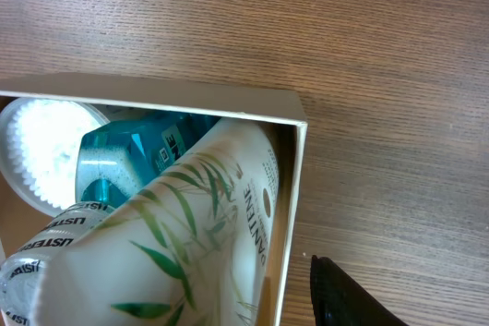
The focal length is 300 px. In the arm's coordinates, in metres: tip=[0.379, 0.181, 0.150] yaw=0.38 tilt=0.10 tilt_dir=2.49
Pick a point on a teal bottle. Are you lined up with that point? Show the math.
Teal bottle: pixel (130, 149)
Spot straight below the gripper: (254, 268)
Error right in the picture: about -0.059 m
Error up in the picture: about 0.024 m
Picture right, in the arm's axes = (cos(yaw), sin(yaw)) = (cos(0.38), sin(0.38)) = (0.929, 0.371)
Picture up, in the arm's axes = (-sin(yaw), cos(yaw)) = (-0.371, 0.929)
Move = error right * picture right + error up * picture up = -0.059 * (0.929, 0.371) + 0.024 * (-0.371, 0.929) = (-0.064, 0.000) m
Goal = tip + move = (0.379, 0.181) + (-0.064, 0.000) = (0.315, 0.181) m
Length of the move = sqrt((-0.064)^2 + 0.000^2) = 0.064 m
Lined up (within 0.02 m)? 0.064 >= 0.02, so no
